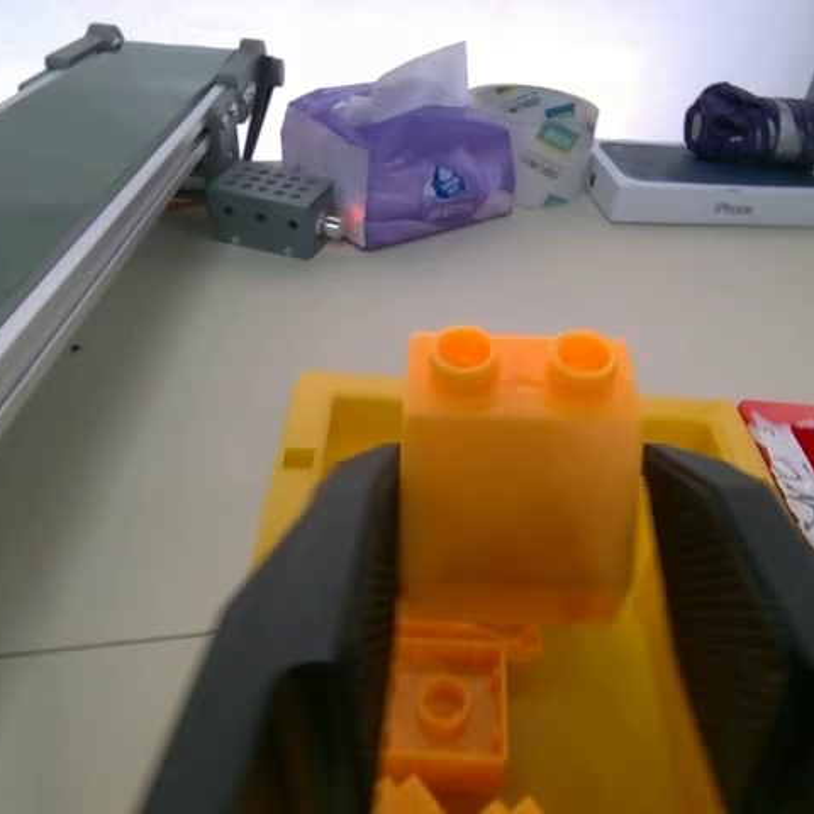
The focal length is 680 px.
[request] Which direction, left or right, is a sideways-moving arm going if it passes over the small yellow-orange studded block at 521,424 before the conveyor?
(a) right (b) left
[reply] (b)
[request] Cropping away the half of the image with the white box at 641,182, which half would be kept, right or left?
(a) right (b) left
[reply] (b)
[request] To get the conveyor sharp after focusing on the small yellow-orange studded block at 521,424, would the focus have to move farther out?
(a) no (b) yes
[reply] (b)
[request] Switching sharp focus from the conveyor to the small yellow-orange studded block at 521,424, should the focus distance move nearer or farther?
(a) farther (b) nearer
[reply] (b)
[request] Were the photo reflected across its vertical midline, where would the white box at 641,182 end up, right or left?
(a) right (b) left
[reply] (b)
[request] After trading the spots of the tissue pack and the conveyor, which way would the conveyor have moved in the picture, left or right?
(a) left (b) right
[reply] (b)
